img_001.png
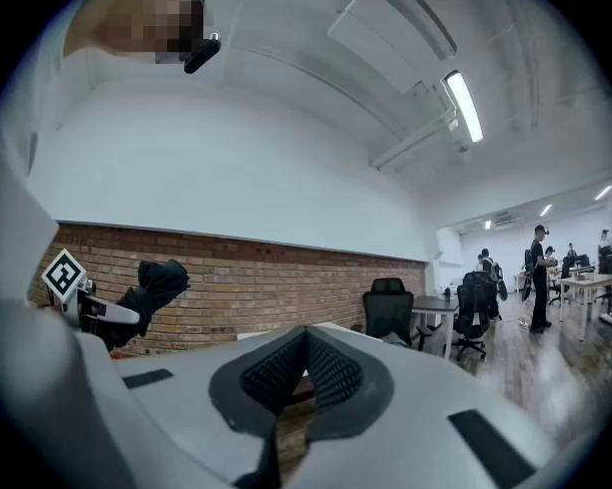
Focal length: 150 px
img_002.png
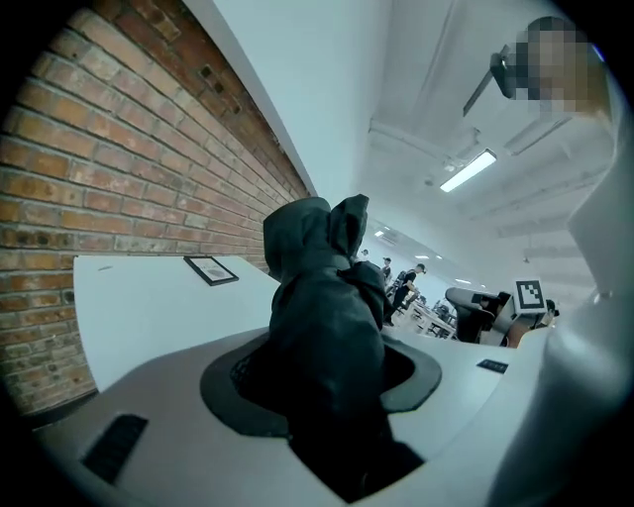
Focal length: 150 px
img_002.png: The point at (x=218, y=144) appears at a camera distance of 0.4 metres.
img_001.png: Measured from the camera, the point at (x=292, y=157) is 1.3 metres away.
